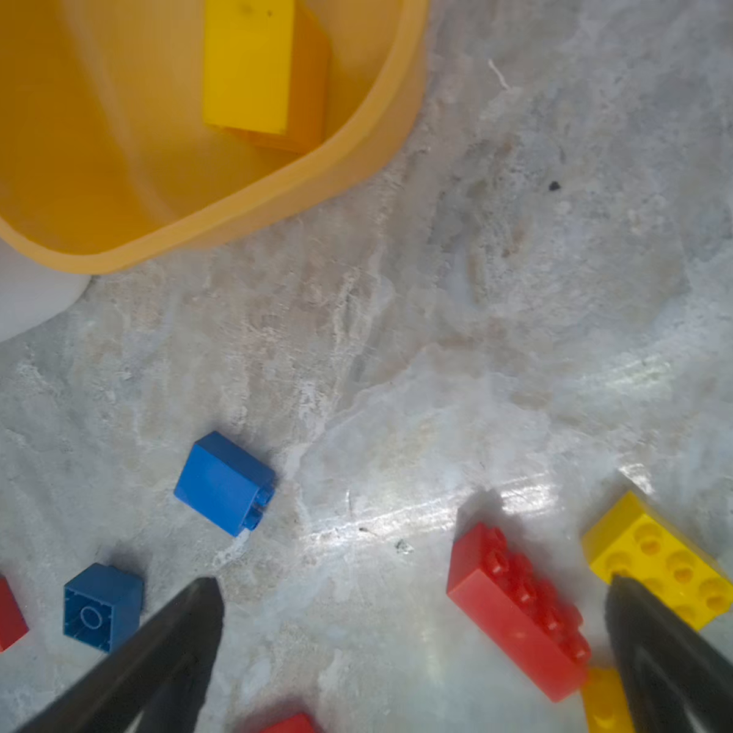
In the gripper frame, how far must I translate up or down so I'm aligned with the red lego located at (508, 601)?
down by 6.8 cm

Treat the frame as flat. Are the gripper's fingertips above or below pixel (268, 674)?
above

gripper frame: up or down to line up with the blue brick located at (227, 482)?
down

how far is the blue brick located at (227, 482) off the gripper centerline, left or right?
left by 8.8 cm

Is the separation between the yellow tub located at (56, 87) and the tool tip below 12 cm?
no

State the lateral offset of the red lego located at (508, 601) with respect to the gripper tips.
right by 3.9 cm

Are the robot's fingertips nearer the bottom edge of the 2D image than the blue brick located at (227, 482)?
yes

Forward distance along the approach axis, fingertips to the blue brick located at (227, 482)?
9.3 cm

